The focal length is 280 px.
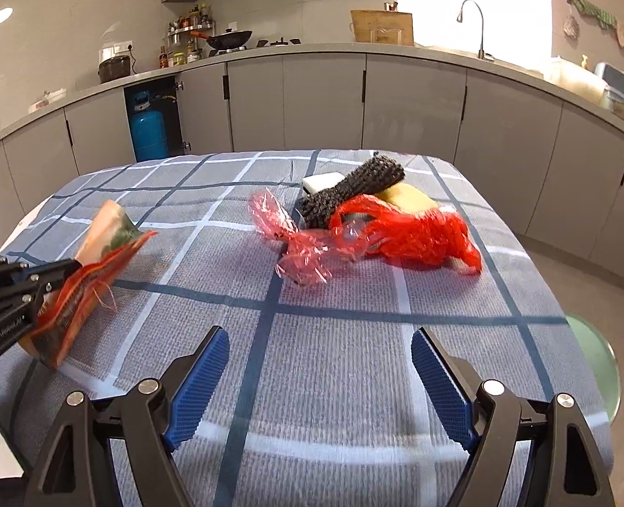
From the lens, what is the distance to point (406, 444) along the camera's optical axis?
0.124 meters

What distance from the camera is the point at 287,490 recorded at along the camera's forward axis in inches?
4.14

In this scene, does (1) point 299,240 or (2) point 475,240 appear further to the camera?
(2) point 475,240

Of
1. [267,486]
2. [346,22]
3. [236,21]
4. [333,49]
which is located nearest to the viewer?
[267,486]

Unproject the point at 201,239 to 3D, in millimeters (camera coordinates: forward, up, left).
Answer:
(284, 15, 117)

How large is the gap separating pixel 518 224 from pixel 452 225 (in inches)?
44.75

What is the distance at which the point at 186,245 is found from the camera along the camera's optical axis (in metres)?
0.277

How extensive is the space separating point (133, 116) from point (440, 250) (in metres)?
2.007

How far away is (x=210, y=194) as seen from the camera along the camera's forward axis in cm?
37.1

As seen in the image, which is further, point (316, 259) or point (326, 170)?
point (326, 170)

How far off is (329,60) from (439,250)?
1.188 meters

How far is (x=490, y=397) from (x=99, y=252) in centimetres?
25.7

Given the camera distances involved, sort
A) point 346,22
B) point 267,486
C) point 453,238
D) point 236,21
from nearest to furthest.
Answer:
point 267,486 < point 453,238 < point 346,22 < point 236,21

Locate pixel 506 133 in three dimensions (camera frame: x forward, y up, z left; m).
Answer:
(0.856, 0.486, -0.774)

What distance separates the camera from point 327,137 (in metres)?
1.288

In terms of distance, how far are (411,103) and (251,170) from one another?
0.912 m

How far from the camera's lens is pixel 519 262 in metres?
0.250

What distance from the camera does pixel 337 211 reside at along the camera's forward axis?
0.762 feet

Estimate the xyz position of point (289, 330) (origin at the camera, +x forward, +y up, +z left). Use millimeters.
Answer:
(197, -55, 16)

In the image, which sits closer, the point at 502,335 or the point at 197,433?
the point at 197,433

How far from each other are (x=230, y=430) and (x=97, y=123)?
1.730 metres

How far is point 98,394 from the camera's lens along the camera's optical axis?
136mm

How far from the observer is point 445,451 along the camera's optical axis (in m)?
0.116
